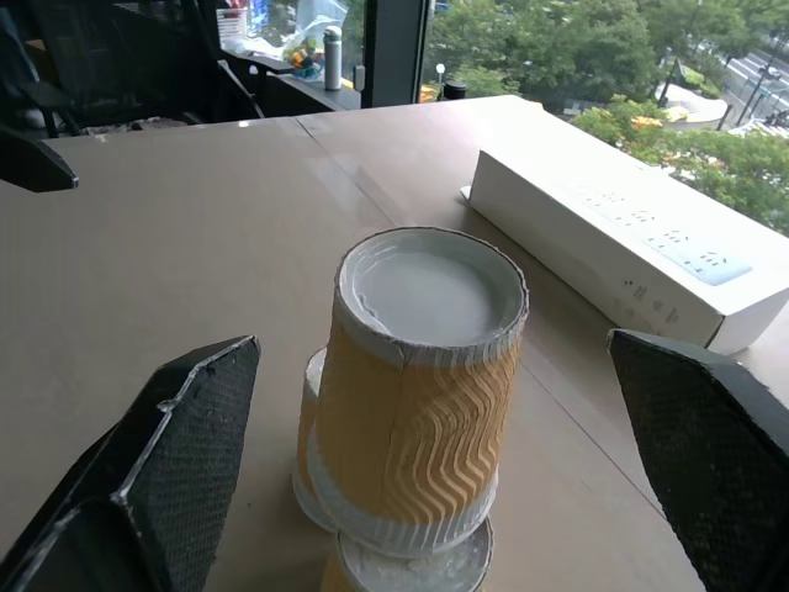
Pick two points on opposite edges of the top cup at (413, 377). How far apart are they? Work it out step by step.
True size: about 9.5 cm
Endpoints: (382, 551), (440, 230)
Size in pixels = sqrt((440 - 382)^2 + (551 - 230)^2) = 326 px
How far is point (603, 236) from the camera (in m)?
0.363
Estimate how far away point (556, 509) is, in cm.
26.2
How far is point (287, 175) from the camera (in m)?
0.535
